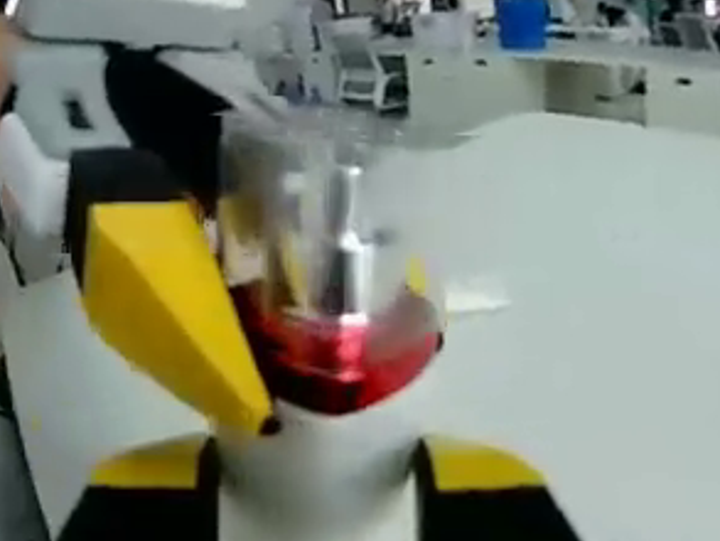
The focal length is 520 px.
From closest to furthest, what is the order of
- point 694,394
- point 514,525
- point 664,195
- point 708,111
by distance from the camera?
point 514,525 < point 694,394 < point 664,195 < point 708,111

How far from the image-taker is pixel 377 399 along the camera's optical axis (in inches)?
3.47

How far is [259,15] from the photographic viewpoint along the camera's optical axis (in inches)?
166.09

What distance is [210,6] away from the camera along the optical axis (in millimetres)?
145

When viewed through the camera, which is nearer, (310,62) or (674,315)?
(674,315)

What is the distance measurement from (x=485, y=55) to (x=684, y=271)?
248.8 cm

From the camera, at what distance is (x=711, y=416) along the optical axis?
28.3 cm

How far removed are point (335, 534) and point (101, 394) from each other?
1.137ft

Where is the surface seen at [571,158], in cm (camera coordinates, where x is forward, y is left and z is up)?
(79.8, -35.7, 17.9)

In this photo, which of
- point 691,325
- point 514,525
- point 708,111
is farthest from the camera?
point 708,111

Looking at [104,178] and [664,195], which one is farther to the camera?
[664,195]

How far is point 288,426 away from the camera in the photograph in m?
0.095

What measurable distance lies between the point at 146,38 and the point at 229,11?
0.098ft

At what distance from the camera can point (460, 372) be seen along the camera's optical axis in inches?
14.77

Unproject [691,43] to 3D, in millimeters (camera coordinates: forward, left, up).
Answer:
(2710, -2294, 1444)

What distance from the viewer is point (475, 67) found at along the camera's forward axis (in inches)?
105.10

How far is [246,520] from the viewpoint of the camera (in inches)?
3.99

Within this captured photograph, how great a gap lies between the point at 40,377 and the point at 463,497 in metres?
0.439

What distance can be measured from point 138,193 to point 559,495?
0.275 metres

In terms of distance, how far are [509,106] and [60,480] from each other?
279.8 centimetres

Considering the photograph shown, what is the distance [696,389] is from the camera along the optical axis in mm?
309

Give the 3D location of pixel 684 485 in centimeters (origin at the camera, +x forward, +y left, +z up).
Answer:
(24.3, -19.3, -13.3)
